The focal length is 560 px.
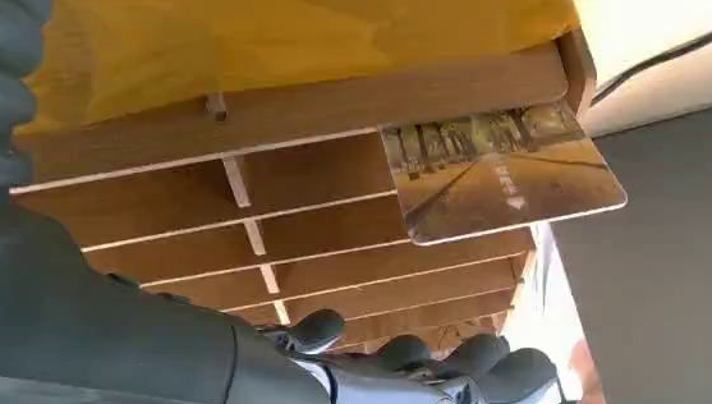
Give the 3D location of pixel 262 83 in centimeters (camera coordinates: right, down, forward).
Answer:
(-2.6, -3.3, 16.0)

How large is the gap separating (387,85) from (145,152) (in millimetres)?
70

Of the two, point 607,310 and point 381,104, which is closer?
point 381,104

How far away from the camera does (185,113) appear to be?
160 mm

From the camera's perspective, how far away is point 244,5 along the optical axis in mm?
158

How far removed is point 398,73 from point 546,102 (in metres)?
0.044

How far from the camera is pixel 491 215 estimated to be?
0.137 meters

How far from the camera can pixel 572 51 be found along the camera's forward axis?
159 millimetres

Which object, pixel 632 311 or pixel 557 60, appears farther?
pixel 632 311

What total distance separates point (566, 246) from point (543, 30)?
0.261 m

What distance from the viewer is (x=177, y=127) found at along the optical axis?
15.9 centimetres

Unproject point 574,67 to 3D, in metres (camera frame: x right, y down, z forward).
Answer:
(0.065, -0.040, 0.160)

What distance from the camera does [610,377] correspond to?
1.071ft

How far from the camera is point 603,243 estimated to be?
377mm

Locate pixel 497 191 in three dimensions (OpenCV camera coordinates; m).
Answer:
(0.037, -0.003, 0.141)

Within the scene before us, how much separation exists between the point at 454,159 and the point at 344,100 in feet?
0.119

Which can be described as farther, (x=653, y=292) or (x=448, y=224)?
(x=653, y=292)

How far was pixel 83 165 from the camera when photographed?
6.17 inches

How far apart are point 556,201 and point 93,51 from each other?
5.07 inches

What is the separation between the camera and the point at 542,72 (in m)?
0.160

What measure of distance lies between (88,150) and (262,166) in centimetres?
5.3
